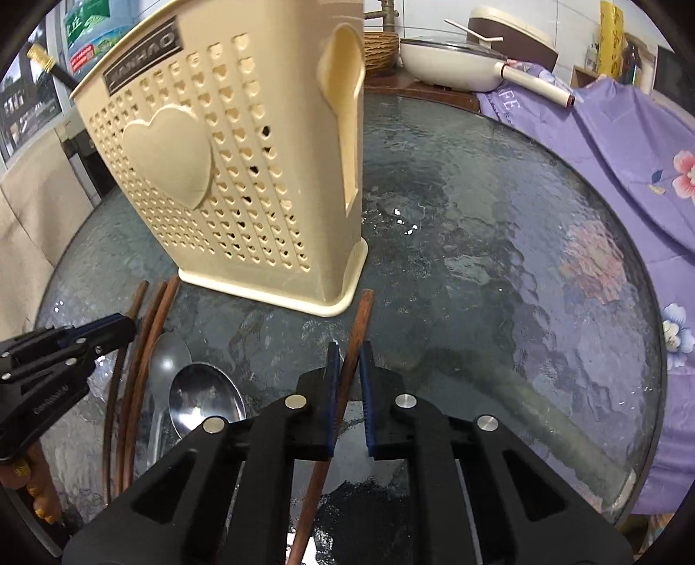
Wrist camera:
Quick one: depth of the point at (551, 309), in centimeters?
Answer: 13.7 cm, roughly.
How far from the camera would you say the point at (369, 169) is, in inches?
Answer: 9.7 in or so.
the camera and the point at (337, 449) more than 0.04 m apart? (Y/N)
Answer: Y
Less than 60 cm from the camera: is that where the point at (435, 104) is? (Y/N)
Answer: Y
